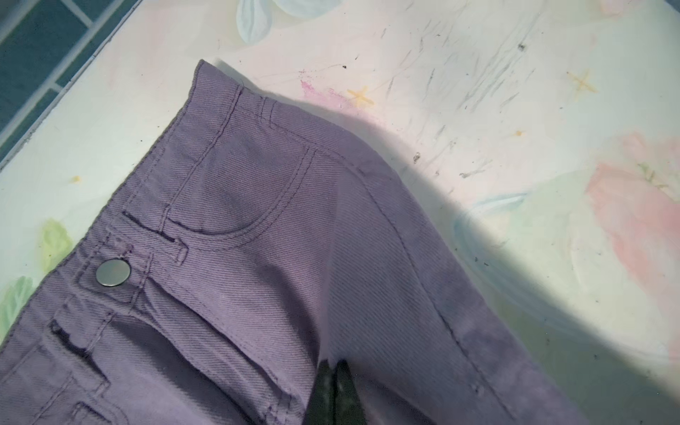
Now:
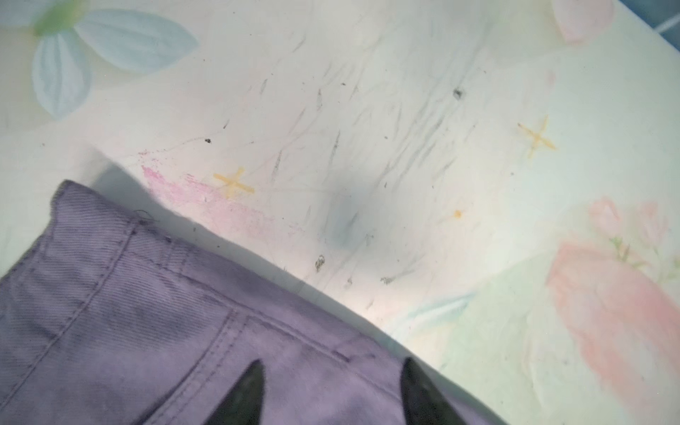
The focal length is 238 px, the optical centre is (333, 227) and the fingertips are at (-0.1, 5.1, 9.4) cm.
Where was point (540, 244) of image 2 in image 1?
[582, 162]
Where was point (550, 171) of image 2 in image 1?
[591, 109]
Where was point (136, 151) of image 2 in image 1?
[297, 70]
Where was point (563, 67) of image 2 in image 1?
[604, 33]
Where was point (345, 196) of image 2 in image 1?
[437, 112]
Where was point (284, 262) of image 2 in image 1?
[392, 154]
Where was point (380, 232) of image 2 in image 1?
[460, 140]
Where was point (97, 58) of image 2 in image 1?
[276, 8]
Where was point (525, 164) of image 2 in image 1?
[572, 101]
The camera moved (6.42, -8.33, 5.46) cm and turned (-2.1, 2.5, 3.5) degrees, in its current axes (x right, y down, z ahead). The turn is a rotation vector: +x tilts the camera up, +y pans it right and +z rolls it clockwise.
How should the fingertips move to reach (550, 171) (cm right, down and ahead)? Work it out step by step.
Match in image 1: (591, 109)
Lens distortion: small
Without the rotation = (591, 109) rotated by (2.1, -2.5, -3.5) degrees = (567, 89)
Parallax in y = 89 - 171 = -82 px
Pixels from centre = 89 - 227 = -138 px
Depth = (focal length * move down - pixels from centre * move ahead) / parallax = (238 * (-8.33) - (-138) * 5.46) / (-82) = (-1982.54 - (-753.48)) / (-82) = -1229.06 / (-82) = 15.0 cm
Right of the camera: about 13.8 cm
Down from the camera: about -3.3 cm
From the fingertips = (right, down, depth) - fingertips = (13.8, -3.3, 15.0) - (-0.1, 5.1, 9.4) = (13.9, -8.4, 5.6) cm
Between the fingers? no
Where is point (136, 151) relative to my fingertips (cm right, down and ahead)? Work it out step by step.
Match in image 1: (297, 70)
Lens distortion: small
Without the rotation = (297, 70) rotated by (2.1, -2.5, -3.5) degrees = (275, 59)
Parallax in x = 275 - 136 = 139 px
Pixels from centre = 275 - 333 = -58 px
Depth = (focal length * move right - pixels from centre * move ahead) / parallax = (238 * 6.42 - (-58) * 5.46) / 139 = (1527.96 - (-316.68)) / 139 = 1844.64 / 139 = 13.3 cm
Right of the camera: about -11.0 cm
Down from the camera: about -4.0 cm
From the fingertips = (right, down, depth) - fingertips = (-11.0, -4.0, 13.3) - (-0.1, 5.1, 9.4) = (-10.9, -9.1, 3.9) cm
Between the fingers? no
